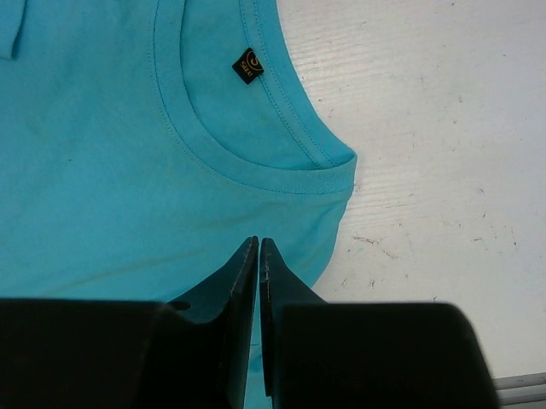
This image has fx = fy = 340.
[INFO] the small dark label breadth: 15 millimetres
